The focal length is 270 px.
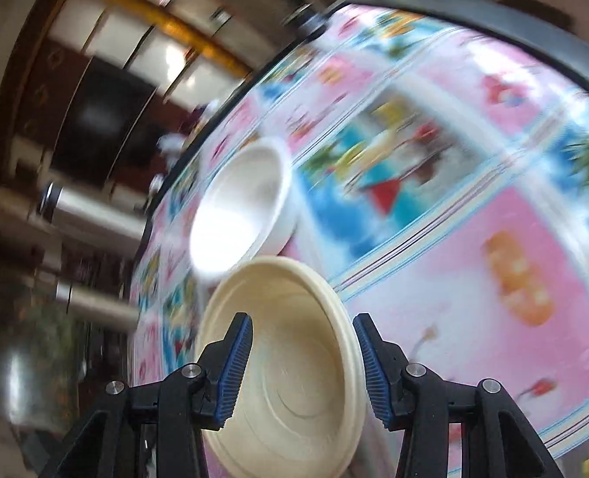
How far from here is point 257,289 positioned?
17.2 cm

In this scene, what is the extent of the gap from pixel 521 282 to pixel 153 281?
0.522 meters

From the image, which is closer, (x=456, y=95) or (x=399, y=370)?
(x=399, y=370)

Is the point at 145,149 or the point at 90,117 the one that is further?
the point at 145,149

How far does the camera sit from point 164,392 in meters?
0.063

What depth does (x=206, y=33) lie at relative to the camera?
153.2cm

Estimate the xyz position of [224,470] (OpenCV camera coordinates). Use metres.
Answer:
(-0.069, 0.220, 0.178)

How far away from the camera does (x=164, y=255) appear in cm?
44.4

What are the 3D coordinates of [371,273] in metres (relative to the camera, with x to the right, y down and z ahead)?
(0.048, 0.022, 0.162)

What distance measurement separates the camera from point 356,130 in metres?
0.216

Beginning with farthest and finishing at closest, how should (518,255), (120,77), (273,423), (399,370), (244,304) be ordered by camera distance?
(120,77), (244,304), (273,423), (518,255), (399,370)

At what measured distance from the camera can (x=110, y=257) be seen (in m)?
1.758

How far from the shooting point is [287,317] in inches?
6.60

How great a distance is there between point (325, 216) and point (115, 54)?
2418 millimetres

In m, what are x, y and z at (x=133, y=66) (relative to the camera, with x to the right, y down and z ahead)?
(-1.326, -1.440, 1.567)

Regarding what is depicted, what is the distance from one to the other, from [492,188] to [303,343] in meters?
0.149

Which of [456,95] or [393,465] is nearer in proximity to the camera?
[393,465]

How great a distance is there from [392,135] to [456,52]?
0.367 feet

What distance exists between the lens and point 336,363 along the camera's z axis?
5.51 inches

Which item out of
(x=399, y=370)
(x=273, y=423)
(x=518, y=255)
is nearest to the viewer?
(x=399, y=370)

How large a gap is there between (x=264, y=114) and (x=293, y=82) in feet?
0.208

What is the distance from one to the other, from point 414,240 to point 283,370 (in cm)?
11.8

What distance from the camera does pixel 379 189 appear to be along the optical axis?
0.181 metres
